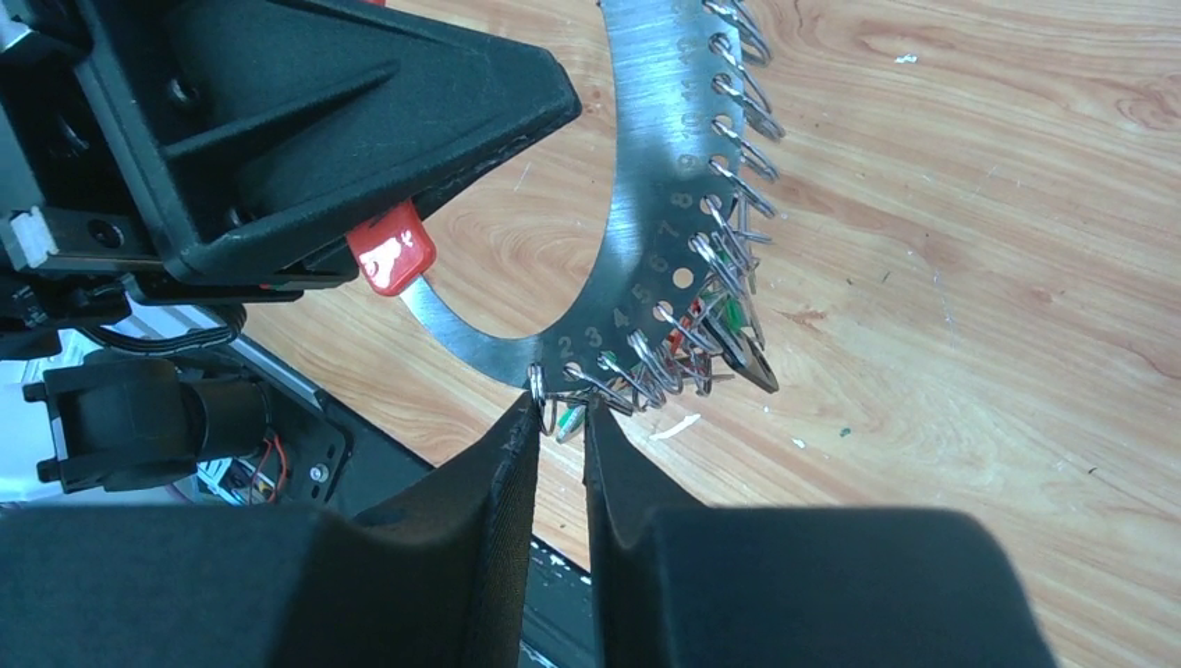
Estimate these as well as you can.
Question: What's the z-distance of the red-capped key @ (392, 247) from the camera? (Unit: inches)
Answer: Approx. 5.2 inches.

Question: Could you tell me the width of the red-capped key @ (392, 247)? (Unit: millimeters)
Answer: Approx. 17 millimeters.

